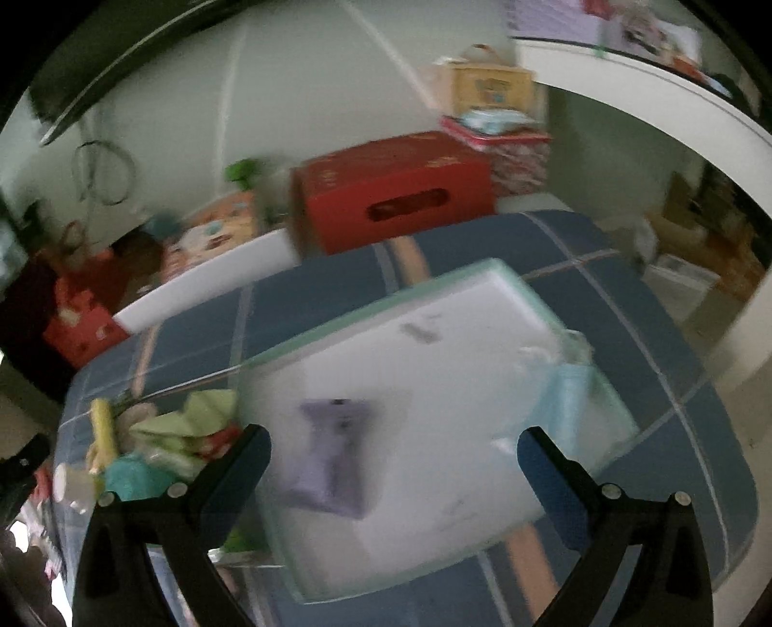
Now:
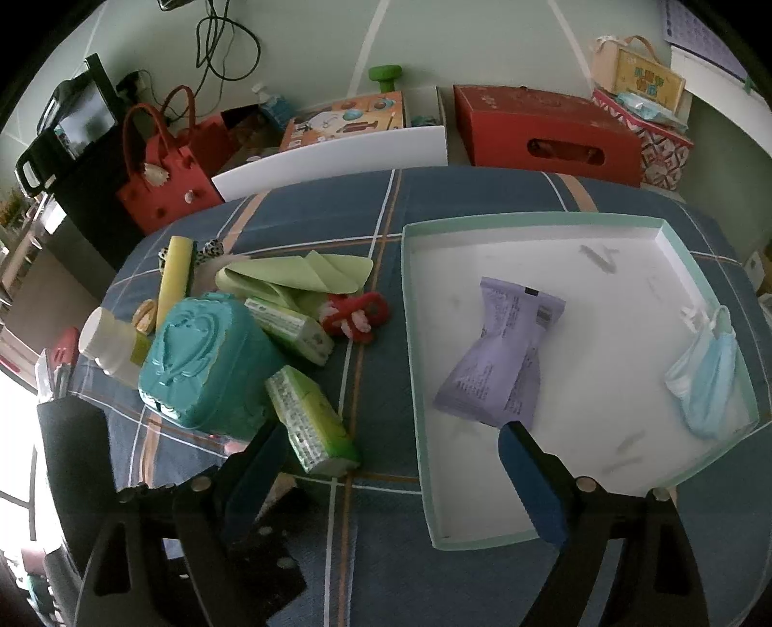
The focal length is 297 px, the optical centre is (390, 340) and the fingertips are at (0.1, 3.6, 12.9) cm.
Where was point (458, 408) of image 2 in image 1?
[304, 505]
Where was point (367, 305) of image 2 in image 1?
[230, 438]
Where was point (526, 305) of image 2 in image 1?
[329, 420]
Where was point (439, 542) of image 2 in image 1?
[308, 599]
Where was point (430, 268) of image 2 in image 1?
[271, 391]
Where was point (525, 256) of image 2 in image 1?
[346, 357]
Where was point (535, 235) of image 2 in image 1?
[354, 332]
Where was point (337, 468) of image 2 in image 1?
[238, 558]
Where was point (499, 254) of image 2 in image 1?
[323, 362]
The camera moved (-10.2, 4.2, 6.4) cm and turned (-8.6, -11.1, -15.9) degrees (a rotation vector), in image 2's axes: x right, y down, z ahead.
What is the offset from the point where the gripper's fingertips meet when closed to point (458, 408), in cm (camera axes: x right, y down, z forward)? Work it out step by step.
In image 1: (304, 505)
Lens distortion: too large to triangulate
Depth: about 17.8 cm
Right of the camera: about 4.2 cm
Down from the camera: about 4.3 cm
From the fingertips = (right, down, depth) - fingertips = (4.2, 4.3, 17.8) - (0.1, 3.6, 12.9) = (4.1, 0.7, 4.9) cm
Would the fingertips close on that exact spot? no
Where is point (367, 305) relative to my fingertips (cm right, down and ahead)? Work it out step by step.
In image 1: (230, 438)
Lens distortion: too large to triangulate
Depth: about 21.4 cm
Right of the camera = (x - centre x) * depth / focal length = (367 - 390) * 21.4 / 297 = -1.7 cm
Down from the camera = (y - centre y) * depth / focal length = (305 - 340) * 21.4 / 297 = -2.5 cm
From the fingertips = (right, down, depth) - fingertips = (-1.7, -2.5, 21.4) - (0.1, 3.6, 12.9) = (-1.8, -6.1, 8.5) cm
Would the fingertips close on that exact spot? no
